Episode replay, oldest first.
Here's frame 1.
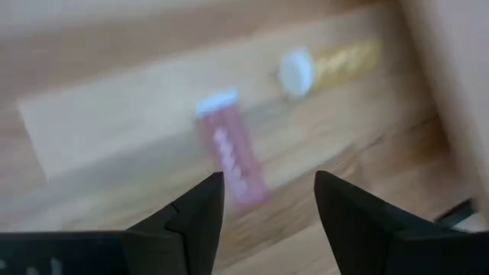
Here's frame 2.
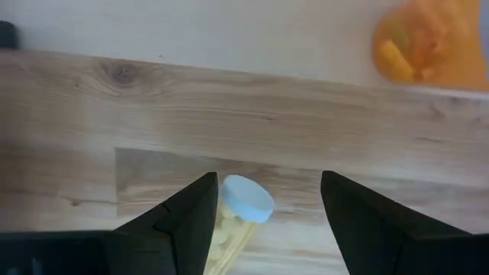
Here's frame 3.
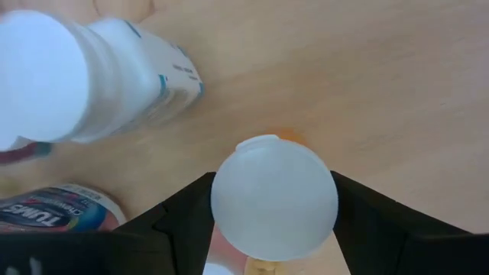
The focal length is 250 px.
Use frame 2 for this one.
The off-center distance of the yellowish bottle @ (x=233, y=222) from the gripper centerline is 1.7 cm to the left.
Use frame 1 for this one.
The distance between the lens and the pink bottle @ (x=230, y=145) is 15.4 cm.
